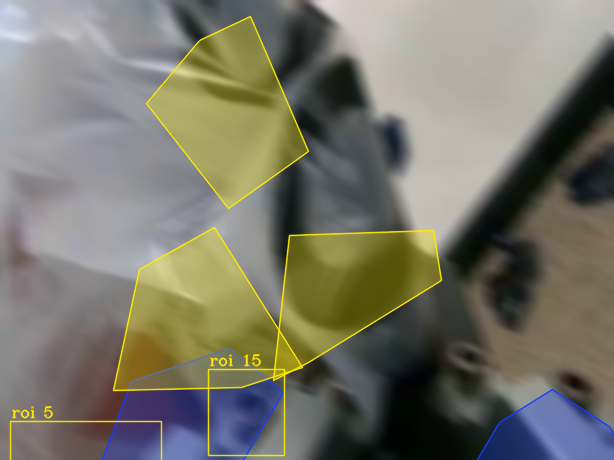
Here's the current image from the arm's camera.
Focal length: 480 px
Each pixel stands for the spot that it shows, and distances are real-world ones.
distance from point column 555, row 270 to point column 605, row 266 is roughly 1.9 inches
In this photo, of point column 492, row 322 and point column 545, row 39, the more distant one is point column 492, row 322.
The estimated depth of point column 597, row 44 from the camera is 17.7 inches.
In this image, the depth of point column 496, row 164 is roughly 19.7 inches.
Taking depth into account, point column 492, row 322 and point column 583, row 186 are 5.5 inches apart.
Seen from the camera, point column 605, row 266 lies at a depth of 17.1 inches.
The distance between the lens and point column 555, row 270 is 18.7 inches.
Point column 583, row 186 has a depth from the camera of 18.8 inches.
